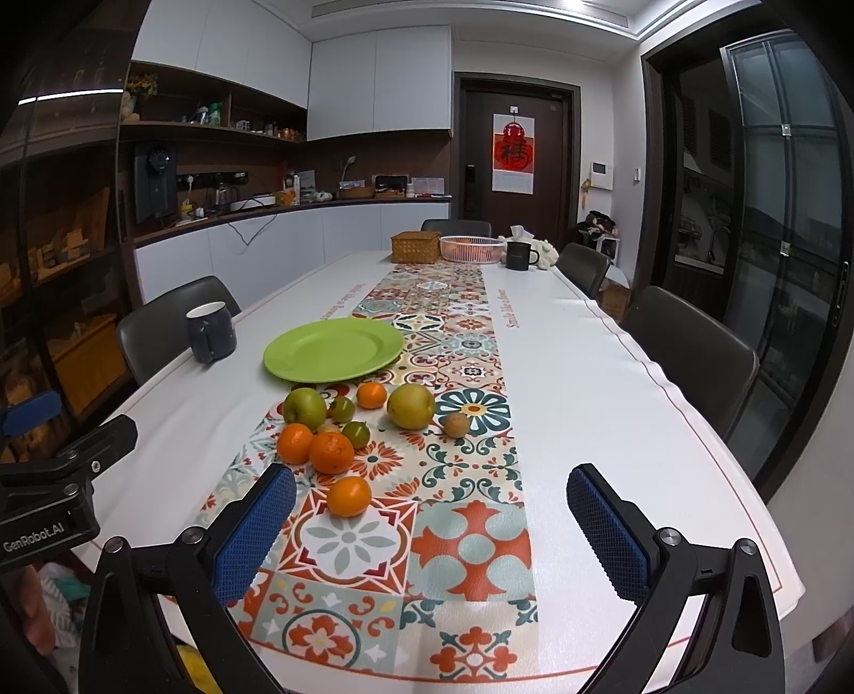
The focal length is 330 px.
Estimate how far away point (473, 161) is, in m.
2.217
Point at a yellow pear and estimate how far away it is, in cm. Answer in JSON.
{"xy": [410, 406], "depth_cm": 32.6}
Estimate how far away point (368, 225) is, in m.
2.106
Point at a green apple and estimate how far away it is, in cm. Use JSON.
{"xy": [305, 409], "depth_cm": 31.4}
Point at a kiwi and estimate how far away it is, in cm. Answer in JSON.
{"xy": [457, 425], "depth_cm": 32.8}
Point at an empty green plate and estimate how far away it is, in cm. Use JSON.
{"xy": [334, 350], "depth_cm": 50.4}
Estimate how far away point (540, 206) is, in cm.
234.1
